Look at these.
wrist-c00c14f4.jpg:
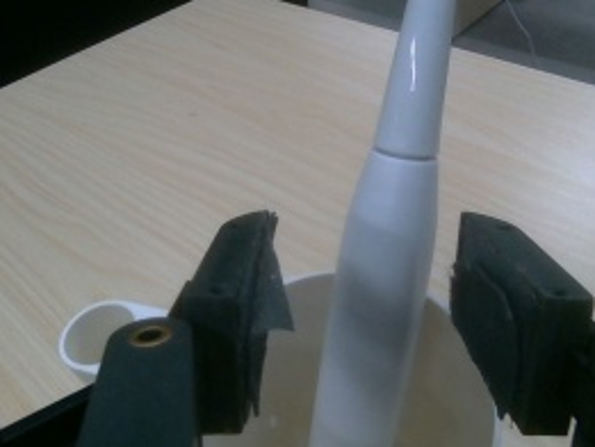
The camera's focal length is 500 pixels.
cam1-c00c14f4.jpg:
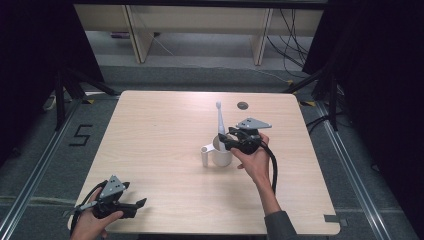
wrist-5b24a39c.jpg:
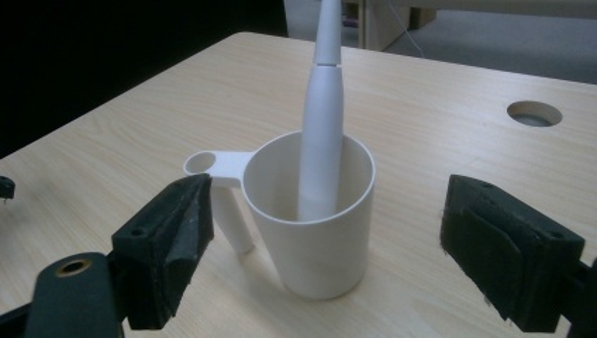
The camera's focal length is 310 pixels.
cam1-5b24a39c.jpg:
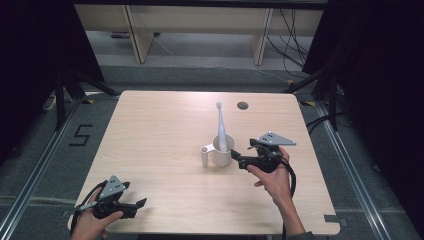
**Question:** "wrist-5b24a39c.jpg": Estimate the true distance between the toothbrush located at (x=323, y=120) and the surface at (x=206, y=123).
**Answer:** About 27.0 centimeters.

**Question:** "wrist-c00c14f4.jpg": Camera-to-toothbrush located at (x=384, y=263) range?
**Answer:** Its depth is about 11.5 centimeters.

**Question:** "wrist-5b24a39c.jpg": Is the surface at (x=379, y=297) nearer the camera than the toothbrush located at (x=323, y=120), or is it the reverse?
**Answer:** The nearer one is the toothbrush located at (x=323, y=120).

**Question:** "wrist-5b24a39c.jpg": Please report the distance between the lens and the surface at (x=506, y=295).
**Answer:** Roughly 7.2 centimeters from the viewpoint.

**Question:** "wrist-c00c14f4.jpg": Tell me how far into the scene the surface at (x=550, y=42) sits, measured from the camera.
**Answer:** Maybe 160.6 centimeters.

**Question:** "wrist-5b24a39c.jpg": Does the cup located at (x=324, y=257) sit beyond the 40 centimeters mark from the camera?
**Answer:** No.

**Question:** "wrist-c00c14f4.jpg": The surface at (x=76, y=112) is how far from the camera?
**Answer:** It's roughly 40.8 centimeters from the lens.

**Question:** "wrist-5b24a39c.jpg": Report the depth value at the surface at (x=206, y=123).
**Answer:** Its depth is about 40.2 centimeters.

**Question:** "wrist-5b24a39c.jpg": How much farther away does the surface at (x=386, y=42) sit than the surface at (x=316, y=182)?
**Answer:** 160.5 centimeters.

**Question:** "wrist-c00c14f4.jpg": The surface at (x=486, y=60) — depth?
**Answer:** Around 40.6 centimeters.

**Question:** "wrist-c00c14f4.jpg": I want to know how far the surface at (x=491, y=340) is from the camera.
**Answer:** Approximately 8.3 centimeters.

